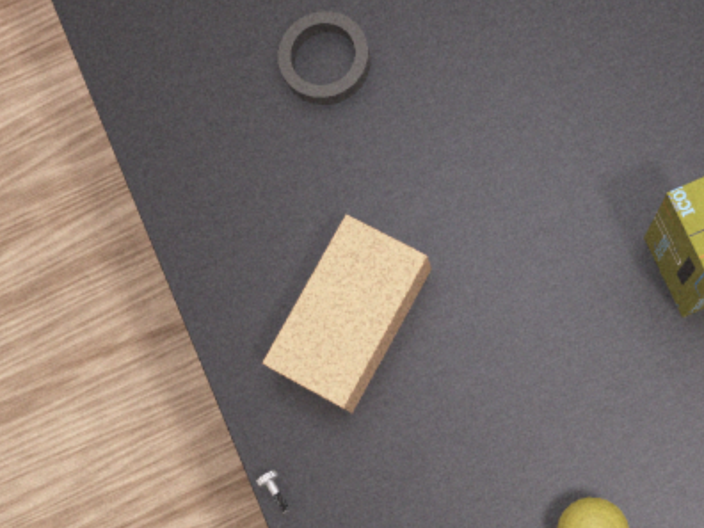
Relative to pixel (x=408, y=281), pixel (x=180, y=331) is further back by 78 cm.
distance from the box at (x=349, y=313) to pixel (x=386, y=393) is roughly 11 cm
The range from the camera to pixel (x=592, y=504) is 104 cm.
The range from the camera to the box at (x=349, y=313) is 111 cm.
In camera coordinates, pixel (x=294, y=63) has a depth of 125 cm.
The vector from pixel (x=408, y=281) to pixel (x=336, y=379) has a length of 13 cm.
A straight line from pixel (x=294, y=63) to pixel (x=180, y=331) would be 77 cm long.
